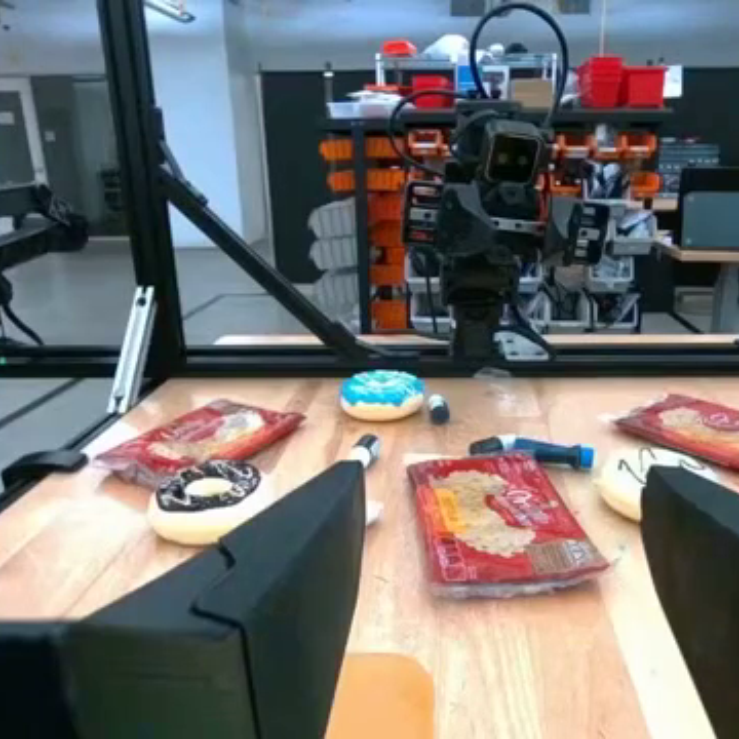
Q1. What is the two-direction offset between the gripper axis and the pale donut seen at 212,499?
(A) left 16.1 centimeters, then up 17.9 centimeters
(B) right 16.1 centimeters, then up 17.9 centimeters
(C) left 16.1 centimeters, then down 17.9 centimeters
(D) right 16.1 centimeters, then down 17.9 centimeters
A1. C

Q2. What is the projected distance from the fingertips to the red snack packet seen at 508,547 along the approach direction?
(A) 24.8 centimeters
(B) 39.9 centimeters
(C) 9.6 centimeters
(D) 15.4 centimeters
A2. A

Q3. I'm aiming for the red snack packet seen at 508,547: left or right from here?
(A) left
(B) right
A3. B

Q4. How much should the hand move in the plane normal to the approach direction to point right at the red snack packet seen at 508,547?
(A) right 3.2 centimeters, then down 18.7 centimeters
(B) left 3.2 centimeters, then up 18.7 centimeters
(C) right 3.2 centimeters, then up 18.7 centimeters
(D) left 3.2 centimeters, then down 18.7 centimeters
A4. A

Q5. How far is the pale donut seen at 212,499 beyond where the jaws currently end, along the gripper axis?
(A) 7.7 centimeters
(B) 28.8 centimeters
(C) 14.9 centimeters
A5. B

